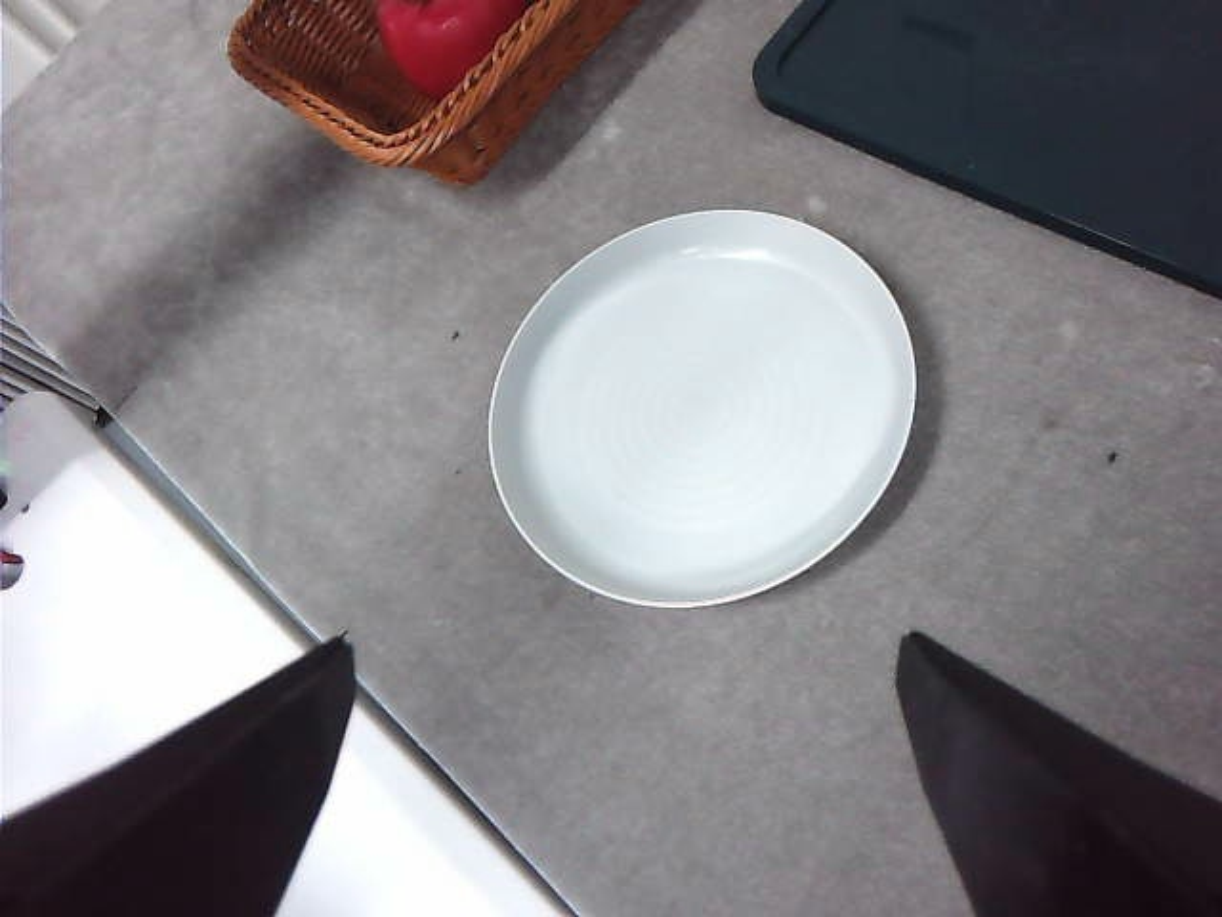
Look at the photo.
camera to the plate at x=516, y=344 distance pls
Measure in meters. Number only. 0.405
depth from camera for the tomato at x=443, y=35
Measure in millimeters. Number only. 445
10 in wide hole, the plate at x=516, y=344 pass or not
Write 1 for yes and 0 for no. 1
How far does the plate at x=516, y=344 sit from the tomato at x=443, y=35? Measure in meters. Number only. 0.174
